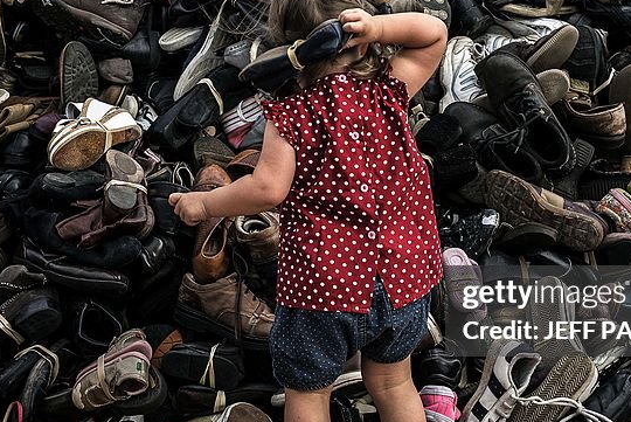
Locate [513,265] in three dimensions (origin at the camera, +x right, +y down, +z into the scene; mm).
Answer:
(662, 183, 3097)

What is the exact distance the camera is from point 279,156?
2.12 m

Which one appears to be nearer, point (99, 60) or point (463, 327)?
point (463, 327)

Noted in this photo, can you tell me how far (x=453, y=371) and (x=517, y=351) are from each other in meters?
0.22

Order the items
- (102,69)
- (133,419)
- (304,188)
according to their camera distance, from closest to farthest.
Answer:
(304,188) → (133,419) → (102,69)

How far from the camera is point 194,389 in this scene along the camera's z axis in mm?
2778

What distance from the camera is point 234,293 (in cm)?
286

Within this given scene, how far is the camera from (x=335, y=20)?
208 centimetres

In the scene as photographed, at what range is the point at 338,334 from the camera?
220 centimetres

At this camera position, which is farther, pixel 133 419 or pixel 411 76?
pixel 133 419

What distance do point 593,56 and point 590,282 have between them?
0.93 metres

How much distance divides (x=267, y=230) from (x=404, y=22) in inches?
37.8

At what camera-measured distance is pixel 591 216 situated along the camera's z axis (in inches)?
122

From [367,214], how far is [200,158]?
1370mm

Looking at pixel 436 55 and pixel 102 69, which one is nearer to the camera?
pixel 436 55

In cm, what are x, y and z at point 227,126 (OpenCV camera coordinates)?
(-33, -32, 350)

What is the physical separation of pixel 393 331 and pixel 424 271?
17 centimetres

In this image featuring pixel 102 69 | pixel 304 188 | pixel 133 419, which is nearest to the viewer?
pixel 304 188

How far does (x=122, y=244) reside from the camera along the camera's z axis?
295cm

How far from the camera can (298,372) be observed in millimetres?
2229

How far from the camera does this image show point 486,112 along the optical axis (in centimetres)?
341

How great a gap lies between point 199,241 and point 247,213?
857 millimetres

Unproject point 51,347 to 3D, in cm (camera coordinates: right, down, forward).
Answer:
(-83, 43, 294)
